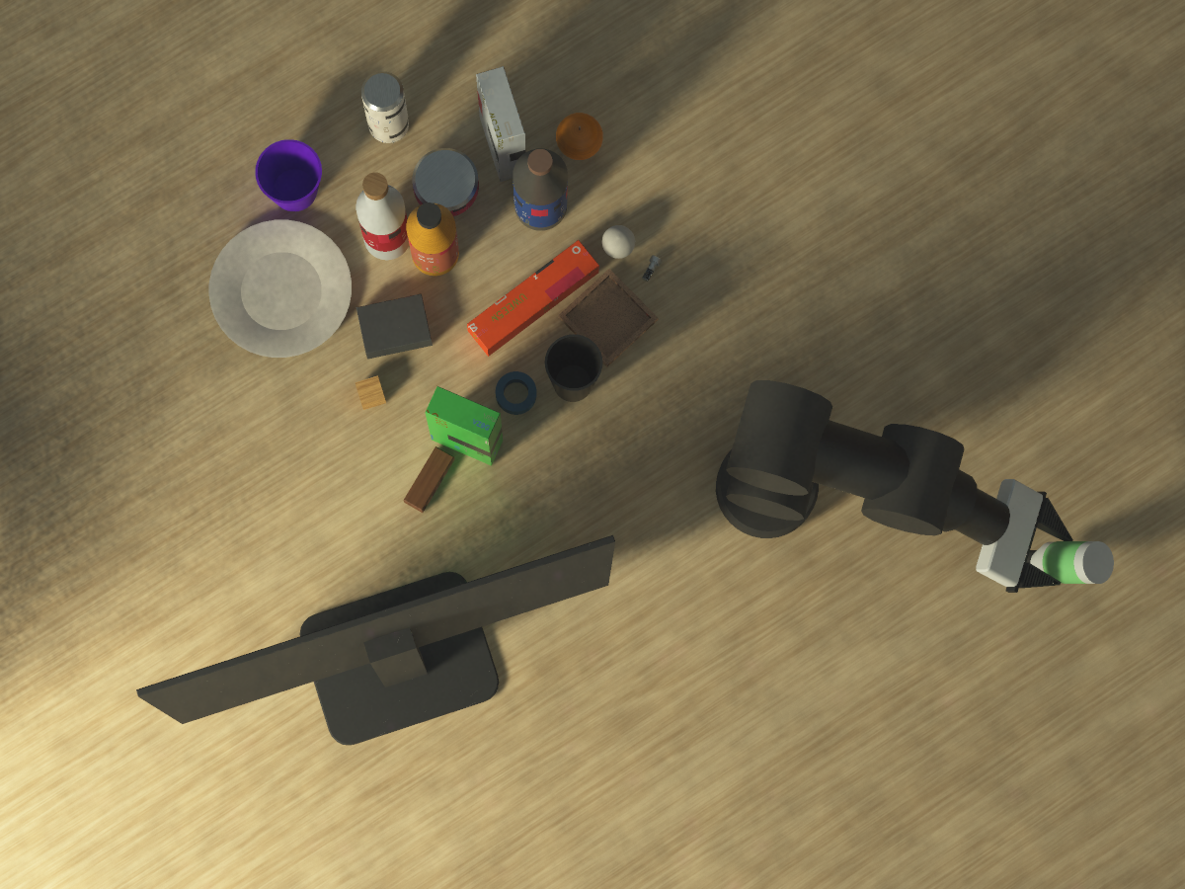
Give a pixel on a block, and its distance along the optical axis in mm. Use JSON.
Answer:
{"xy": [370, 392], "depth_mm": 3187}

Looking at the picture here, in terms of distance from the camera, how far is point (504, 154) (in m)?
3.170

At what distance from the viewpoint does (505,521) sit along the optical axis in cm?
318.8

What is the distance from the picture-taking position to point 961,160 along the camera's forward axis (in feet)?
10.802

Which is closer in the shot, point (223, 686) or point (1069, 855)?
point (223, 686)

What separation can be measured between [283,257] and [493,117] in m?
0.345

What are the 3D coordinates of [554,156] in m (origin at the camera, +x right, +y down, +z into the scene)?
(-0.047, -0.357, 3.132)

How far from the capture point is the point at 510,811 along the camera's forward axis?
3.117 m

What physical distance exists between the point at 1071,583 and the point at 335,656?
2.964 ft

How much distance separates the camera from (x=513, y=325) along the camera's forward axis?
3.199 metres

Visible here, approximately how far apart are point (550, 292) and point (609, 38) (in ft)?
1.203

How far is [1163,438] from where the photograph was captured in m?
3.224

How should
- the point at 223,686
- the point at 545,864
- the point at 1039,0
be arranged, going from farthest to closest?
the point at 1039,0
the point at 545,864
the point at 223,686

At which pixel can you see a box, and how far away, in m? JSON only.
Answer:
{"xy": [500, 121], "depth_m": 3.118}

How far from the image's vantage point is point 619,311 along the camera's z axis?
324.2 cm

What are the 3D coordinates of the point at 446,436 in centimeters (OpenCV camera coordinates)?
(-18.1, -1.0, 313.3)

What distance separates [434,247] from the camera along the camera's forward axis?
3128 millimetres

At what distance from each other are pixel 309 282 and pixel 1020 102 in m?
0.958
